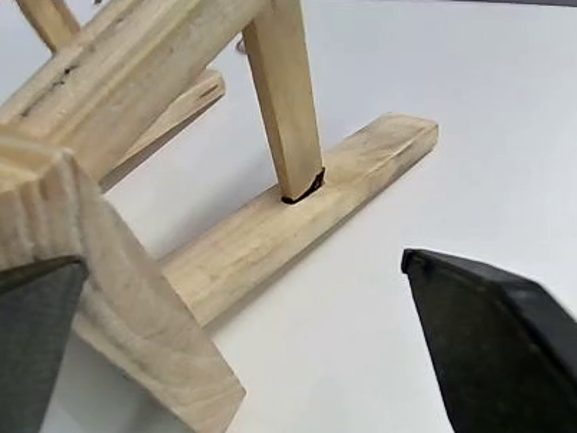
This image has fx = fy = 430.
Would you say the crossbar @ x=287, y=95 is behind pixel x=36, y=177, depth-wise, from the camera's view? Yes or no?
yes
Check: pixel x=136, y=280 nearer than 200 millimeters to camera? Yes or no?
yes
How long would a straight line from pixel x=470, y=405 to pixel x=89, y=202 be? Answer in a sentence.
I'd say 89 millimeters.
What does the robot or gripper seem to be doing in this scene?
Handling or assembling a wooden structure
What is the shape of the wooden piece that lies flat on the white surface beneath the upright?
It is a long, straight bar with a roughly rectangular form.
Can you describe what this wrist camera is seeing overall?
Several pale wooden bars, some joined together into a frame-like structure, stand on a plain white surface. One upright piece meets a flat bar lying on the surface, with a black mark around the joint. Dark gripper fingers show at the left and right edges of the view.
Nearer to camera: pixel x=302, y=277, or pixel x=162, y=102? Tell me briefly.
Pixel x=162, y=102.
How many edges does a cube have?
A cube has twelve edges.
